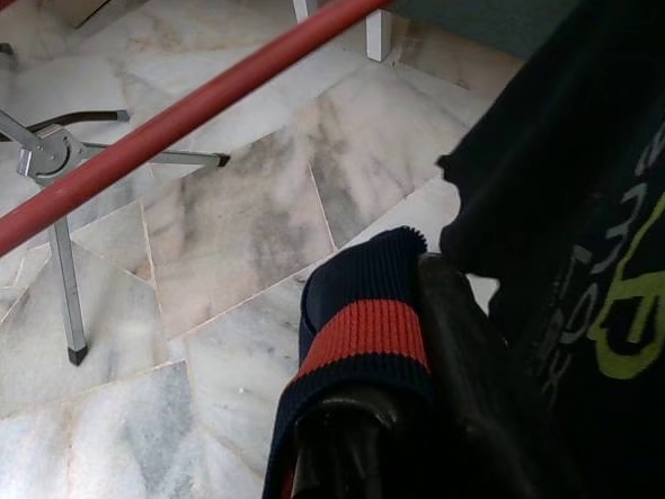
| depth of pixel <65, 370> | 78.0 centimetres |
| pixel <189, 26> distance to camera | 107.8 centimetres |
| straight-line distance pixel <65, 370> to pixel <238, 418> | 32.7 centimetres |
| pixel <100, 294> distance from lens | 82.9 centimetres |
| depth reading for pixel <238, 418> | 70.8 centimetres |
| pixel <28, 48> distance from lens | 112.4 centimetres |
